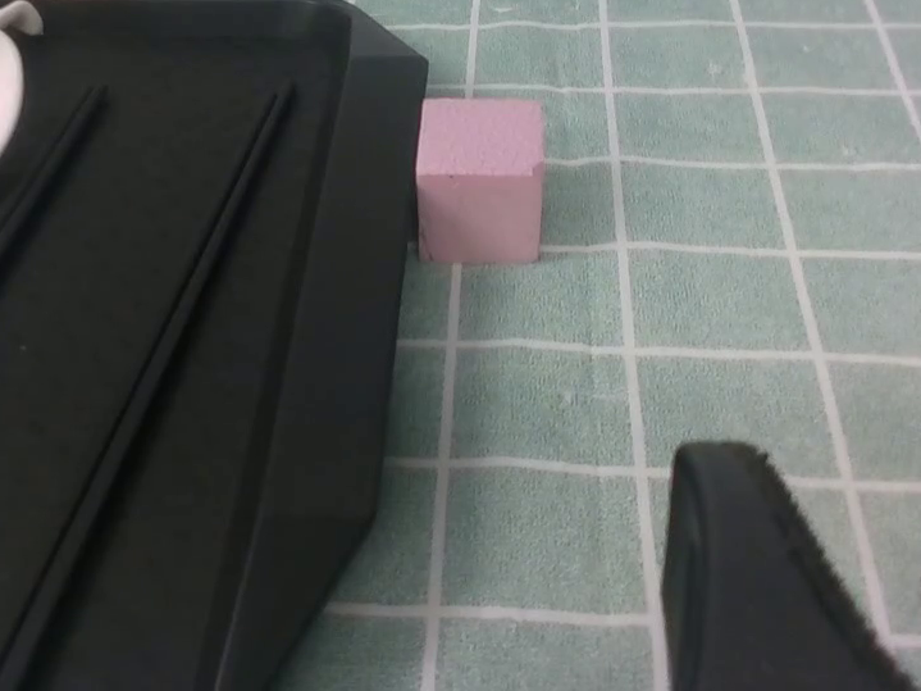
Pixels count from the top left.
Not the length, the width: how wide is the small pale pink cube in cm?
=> Something like 3.4 cm.
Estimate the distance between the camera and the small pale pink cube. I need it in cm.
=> The small pale pink cube sits about 31.3 cm away.
